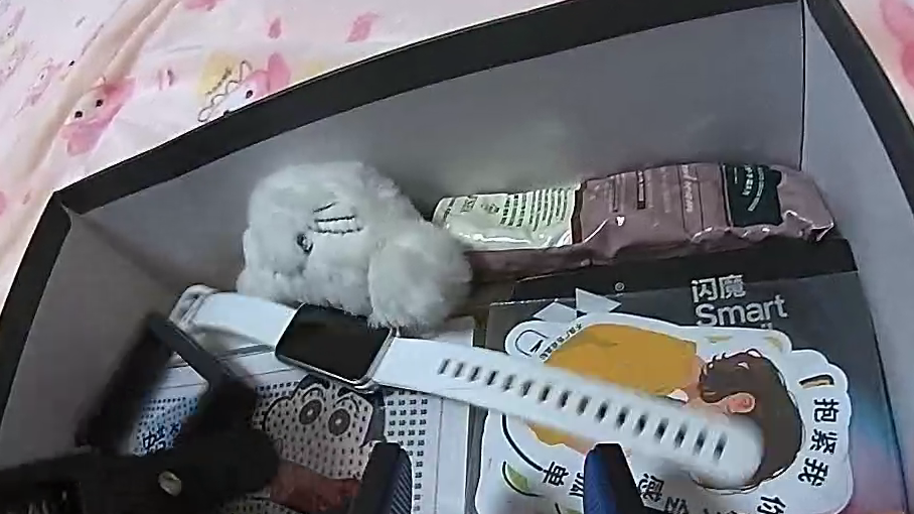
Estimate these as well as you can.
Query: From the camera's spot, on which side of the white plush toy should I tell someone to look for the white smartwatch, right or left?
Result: right
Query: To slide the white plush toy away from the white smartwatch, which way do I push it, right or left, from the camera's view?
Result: left
